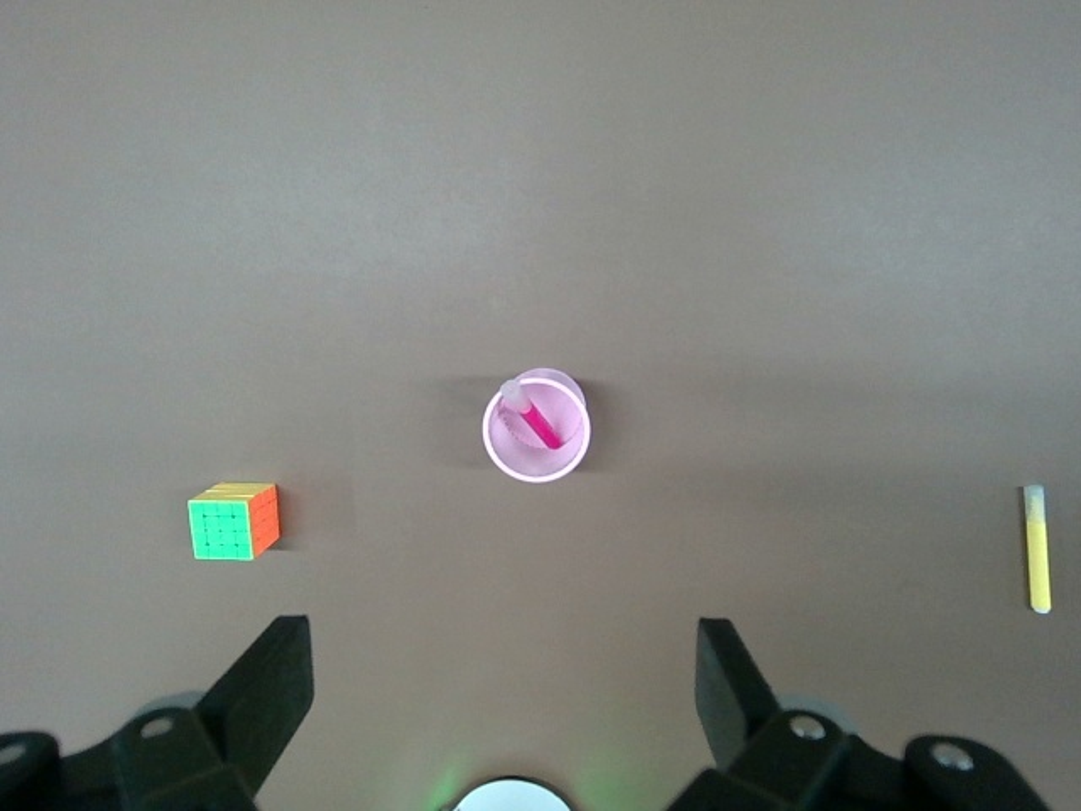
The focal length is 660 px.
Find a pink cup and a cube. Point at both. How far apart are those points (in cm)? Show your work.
Pink cup: pixel (516, 448), depth ≈ 61.5 cm
Cube: pixel (233, 516), depth ≈ 62.2 cm
Gap across the image ≈ 27.8 cm
Depth gap = 62.2 - 61.5 = 0.7 cm
Total distance = √(gap across the image² + depth gap²) = √(27.8² + 0.7²) = 27.8 cm
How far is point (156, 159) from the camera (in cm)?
62.5
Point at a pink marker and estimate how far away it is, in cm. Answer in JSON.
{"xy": [516, 397], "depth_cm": 56.4}
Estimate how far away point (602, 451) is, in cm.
64.7
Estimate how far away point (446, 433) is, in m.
0.654
